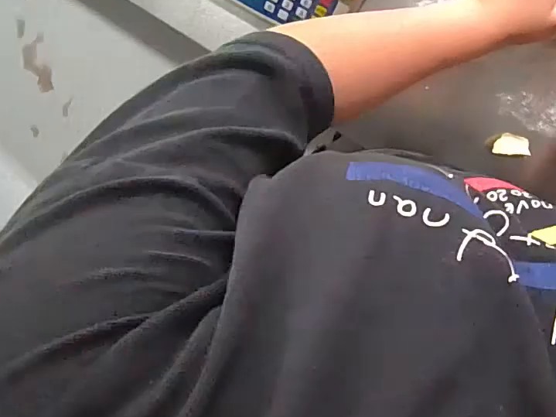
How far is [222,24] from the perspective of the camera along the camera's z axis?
0.48 meters

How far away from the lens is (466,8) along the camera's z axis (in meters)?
0.33

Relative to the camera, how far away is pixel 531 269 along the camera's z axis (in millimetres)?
209

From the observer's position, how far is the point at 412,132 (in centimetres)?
44.7

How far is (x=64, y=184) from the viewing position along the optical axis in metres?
0.17

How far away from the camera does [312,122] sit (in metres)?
0.29

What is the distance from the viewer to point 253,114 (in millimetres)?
254

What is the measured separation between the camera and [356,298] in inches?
5.91
